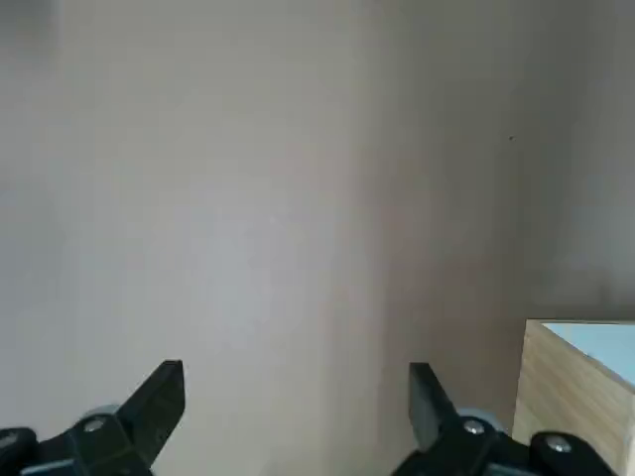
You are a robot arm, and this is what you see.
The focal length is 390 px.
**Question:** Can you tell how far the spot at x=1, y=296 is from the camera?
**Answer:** 0.570 meters

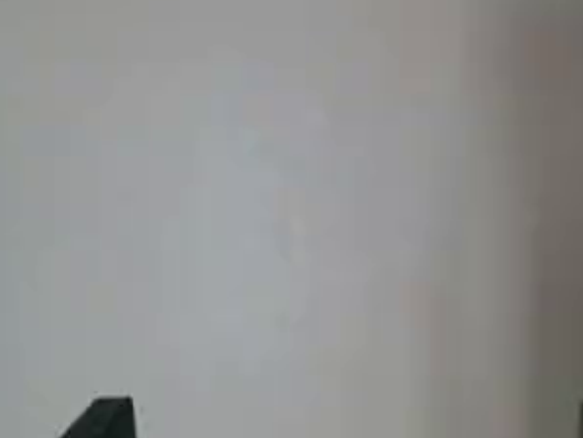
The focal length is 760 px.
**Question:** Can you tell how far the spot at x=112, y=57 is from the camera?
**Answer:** 0.566 meters

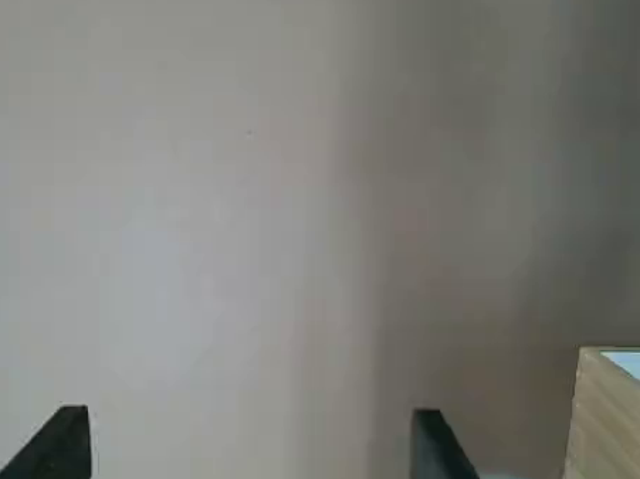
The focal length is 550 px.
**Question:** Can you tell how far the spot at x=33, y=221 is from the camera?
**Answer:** 0.533 meters

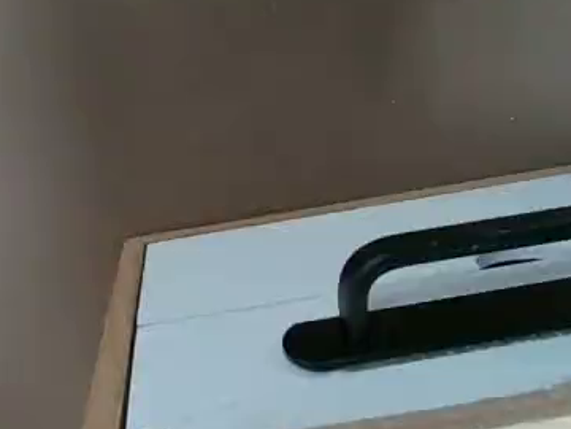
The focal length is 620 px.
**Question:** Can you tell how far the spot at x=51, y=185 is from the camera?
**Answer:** 0.323 meters

